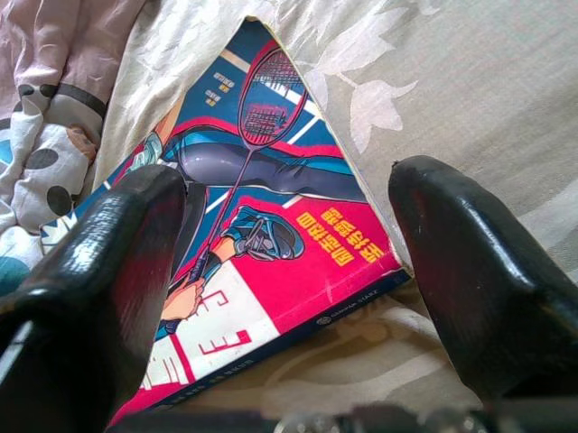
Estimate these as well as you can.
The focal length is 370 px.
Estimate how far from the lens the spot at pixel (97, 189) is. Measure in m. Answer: around 0.240 m
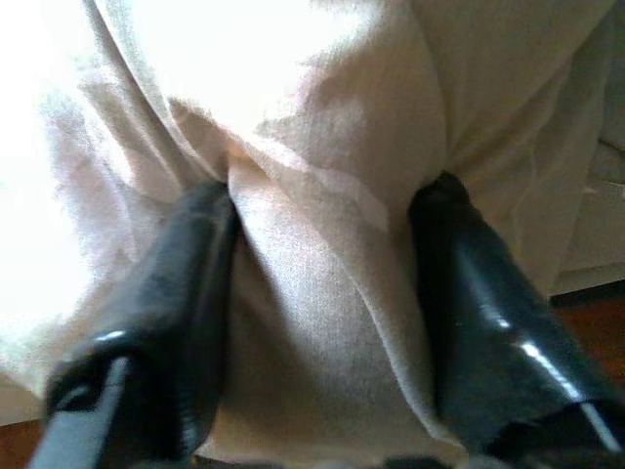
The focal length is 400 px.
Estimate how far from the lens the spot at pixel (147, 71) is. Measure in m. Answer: around 0.079 m
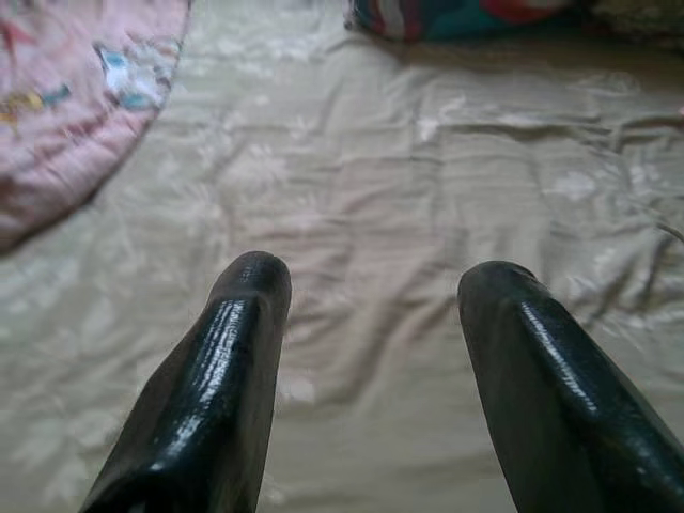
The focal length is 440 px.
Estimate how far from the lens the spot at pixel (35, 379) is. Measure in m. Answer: around 0.356 m
